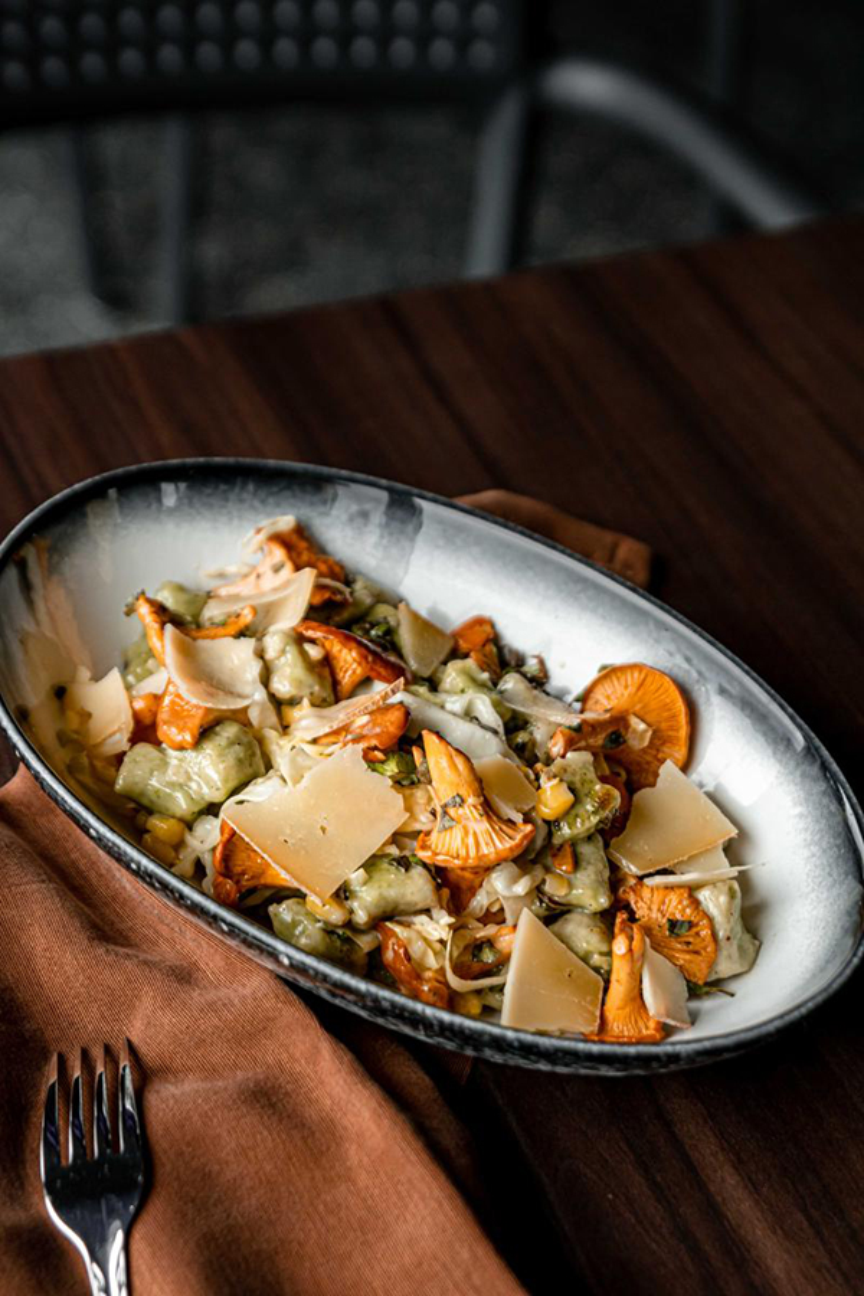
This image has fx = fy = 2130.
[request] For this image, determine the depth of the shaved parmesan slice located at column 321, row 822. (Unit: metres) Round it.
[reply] 0.60 m
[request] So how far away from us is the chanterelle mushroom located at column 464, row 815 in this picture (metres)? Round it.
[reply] 0.60 m
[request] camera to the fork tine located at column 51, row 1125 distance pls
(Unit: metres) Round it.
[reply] 0.57 m
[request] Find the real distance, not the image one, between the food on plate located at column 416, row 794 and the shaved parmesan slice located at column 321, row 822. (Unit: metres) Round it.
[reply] 0.03 m
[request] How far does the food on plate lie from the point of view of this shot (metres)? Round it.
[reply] 0.62 m
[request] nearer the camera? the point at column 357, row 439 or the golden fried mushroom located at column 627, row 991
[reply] the golden fried mushroom located at column 627, row 991
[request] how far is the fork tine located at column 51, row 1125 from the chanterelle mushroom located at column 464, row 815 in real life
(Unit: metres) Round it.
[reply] 0.14 m
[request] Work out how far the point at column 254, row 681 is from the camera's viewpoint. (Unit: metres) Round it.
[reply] 0.65 m
